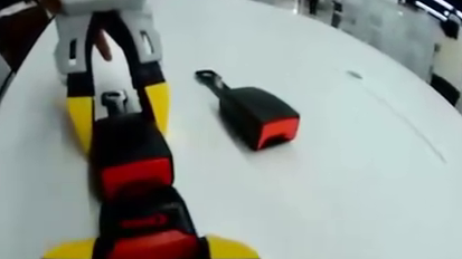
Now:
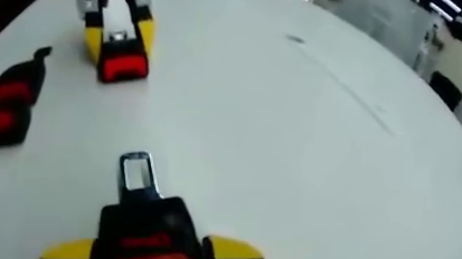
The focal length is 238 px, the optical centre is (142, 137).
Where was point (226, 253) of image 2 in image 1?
on the gripper
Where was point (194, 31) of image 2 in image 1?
[278, 70]
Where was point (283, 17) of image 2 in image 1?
[324, 45]
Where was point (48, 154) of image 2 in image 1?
out of view
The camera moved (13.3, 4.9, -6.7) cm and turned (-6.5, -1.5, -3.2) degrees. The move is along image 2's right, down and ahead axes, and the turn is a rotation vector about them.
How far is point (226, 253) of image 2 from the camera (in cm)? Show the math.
Match in image 1: it moves with the camera, so can't triangulate
Depth ≈ 8.6 cm
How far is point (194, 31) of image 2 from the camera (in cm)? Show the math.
Match in image 1: (278, 70)
Lens distortion: too large to triangulate
Depth ≈ 35.2 cm
